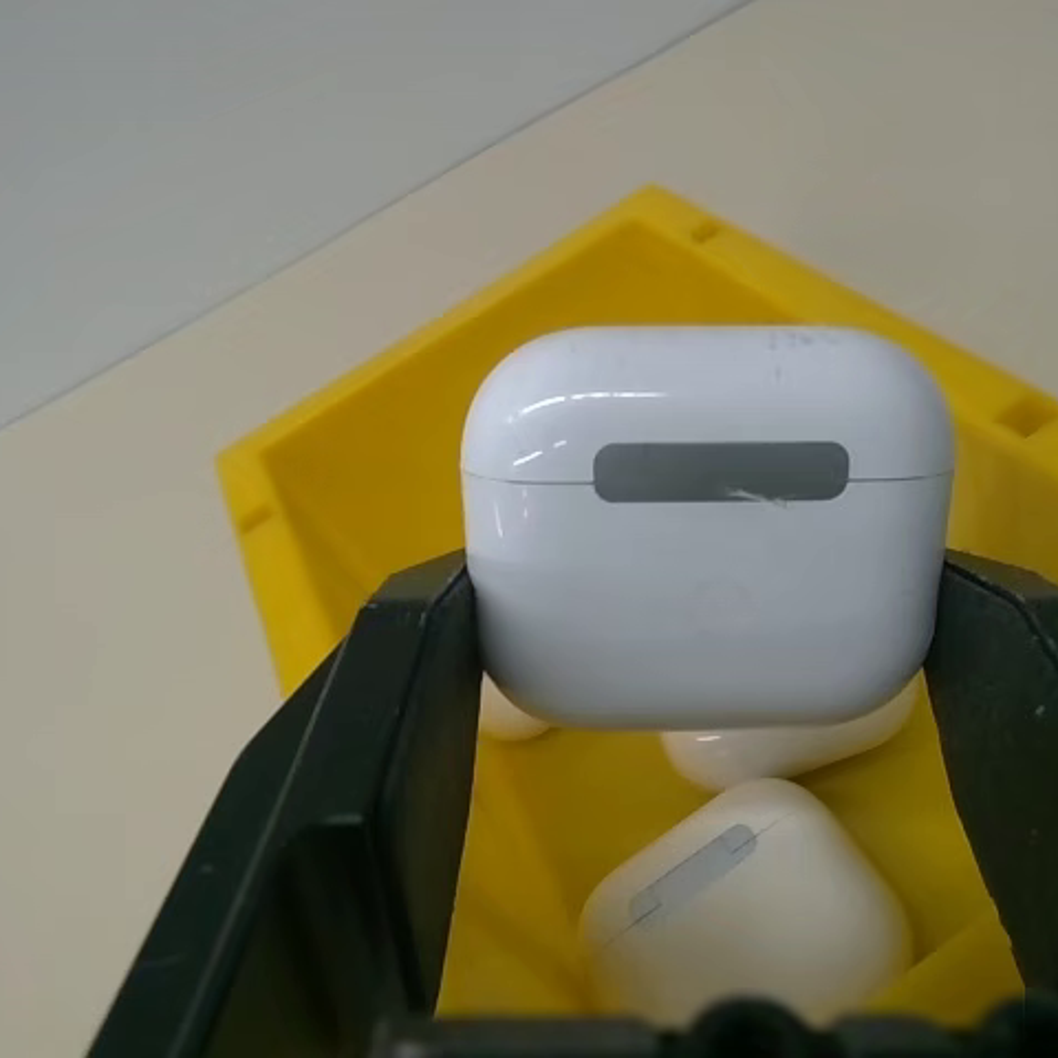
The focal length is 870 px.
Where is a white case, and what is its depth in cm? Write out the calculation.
Pixel: (704, 508)
Edge pixels: (466, 527), (944, 527)
Apparent size = 944 - 466 = 478 px
Physical size: about 4.7 cm
Depth = focal length * physical size / apparent size = 870 * 4.7 / 478 = 8.6 cm
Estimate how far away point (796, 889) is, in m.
0.140
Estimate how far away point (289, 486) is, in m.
0.181
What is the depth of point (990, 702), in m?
0.080
